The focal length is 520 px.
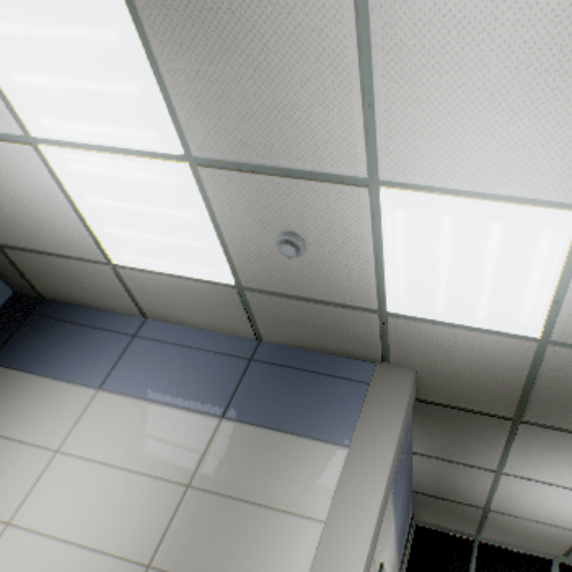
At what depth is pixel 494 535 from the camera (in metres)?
5.52

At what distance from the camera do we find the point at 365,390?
142 inches

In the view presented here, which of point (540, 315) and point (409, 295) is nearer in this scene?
point (540, 315)

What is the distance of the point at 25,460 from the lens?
3.78 meters

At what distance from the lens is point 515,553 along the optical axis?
549cm

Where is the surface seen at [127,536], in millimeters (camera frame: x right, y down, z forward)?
(-936, 1536, 3252)

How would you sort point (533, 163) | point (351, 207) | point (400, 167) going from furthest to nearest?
point (351, 207) > point (400, 167) > point (533, 163)

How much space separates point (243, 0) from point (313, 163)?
2.39ft

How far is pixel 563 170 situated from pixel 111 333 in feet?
11.6

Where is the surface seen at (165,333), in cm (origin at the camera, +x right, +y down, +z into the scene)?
(-91, 39, 432)

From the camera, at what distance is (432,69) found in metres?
2.04

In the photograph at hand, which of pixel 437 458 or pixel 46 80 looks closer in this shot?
pixel 46 80

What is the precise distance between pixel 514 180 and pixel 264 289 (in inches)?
71.5

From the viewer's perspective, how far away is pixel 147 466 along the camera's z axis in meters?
3.55

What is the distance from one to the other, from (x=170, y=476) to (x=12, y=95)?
234 centimetres

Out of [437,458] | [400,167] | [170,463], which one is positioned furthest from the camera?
[437,458]

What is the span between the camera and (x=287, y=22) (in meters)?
2.16

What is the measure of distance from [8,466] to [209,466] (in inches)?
53.9

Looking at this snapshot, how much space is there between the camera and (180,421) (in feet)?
12.3

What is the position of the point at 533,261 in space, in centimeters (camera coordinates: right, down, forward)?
(126, -12, 250)

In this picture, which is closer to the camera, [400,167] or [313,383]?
[400,167]

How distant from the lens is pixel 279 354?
13.0 ft

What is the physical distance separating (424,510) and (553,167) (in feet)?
15.6
